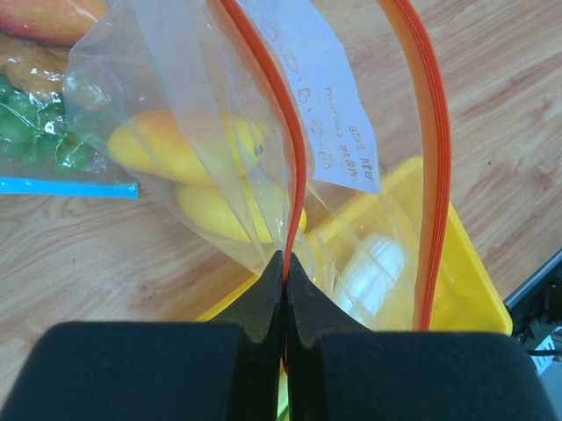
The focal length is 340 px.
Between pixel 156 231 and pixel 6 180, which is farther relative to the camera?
pixel 156 231

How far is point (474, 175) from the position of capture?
451mm

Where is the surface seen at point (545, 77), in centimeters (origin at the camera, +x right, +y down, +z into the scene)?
(37.6, -19.7, 49.2)

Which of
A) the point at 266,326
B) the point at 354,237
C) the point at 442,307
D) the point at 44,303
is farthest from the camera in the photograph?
the point at 442,307

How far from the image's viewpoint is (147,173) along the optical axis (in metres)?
0.281

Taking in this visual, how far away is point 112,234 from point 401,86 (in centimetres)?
35.4

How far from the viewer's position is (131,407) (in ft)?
0.093

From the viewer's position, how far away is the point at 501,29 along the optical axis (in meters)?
0.459

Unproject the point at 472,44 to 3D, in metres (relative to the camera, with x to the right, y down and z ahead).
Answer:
(0.243, -0.221, 0.443)

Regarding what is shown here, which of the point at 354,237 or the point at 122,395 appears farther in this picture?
the point at 354,237

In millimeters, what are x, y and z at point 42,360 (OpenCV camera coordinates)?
(-22, 13, 31)

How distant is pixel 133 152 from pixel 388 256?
287 mm

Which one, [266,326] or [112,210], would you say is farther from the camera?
[112,210]

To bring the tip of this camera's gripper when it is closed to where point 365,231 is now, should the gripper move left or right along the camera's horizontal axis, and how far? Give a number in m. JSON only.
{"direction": "right", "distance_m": 0.088}

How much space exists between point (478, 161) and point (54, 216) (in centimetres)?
48.7

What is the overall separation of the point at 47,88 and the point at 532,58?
1.927ft

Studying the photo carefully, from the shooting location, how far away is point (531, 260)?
1.620ft

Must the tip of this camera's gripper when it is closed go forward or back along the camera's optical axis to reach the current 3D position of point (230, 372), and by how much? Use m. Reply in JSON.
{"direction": "back", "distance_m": 0.117}

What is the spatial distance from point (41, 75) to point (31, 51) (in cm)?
2.2

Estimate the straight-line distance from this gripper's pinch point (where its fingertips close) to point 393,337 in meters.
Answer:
0.117

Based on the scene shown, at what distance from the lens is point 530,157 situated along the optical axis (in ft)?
1.598

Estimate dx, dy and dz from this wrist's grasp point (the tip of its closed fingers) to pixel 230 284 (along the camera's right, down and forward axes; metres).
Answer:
(-0.056, 0.051, 0.195)

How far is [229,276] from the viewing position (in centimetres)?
34.3

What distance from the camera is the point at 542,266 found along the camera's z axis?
50.2 cm

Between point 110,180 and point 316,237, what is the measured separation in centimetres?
19.2

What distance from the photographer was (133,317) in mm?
314

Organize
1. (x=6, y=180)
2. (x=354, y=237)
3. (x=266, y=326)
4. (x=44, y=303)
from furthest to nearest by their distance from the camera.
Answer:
(x=354, y=237), (x=44, y=303), (x=6, y=180), (x=266, y=326)
